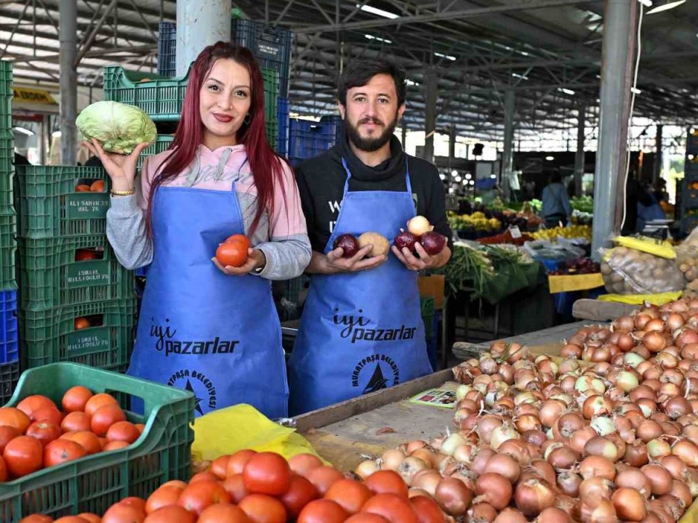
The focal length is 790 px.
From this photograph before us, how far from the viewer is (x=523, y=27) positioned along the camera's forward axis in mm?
15991

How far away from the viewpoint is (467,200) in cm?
1609

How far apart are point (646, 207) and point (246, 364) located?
1055 centimetres

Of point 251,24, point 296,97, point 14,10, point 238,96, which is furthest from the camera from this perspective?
point 296,97

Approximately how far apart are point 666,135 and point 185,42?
151 ft

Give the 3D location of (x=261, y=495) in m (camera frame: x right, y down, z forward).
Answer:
(-0.16, 0.42, 1.39)

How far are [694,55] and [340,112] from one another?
56.2 feet

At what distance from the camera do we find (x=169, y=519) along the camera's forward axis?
1294 millimetres

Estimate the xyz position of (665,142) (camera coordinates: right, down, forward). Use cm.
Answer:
(1812, -681, 4605)

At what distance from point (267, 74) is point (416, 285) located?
61.7 inches

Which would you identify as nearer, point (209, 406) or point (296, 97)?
point (209, 406)

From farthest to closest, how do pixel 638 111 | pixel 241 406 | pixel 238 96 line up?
pixel 638 111 > pixel 238 96 > pixel 241 406

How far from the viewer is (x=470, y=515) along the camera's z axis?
5.57 feet

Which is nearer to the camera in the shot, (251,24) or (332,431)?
(332,431)

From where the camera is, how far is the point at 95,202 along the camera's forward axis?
3.12 m

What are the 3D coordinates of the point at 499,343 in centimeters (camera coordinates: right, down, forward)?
(63, 34, 333)

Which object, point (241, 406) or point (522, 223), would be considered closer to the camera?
point (241, 406)

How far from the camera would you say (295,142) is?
5.60 meters

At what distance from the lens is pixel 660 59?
60.5ft

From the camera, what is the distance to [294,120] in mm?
5519

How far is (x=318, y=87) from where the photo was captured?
89.5 ft

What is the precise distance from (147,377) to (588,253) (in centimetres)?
867

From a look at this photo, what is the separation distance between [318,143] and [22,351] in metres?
3.24
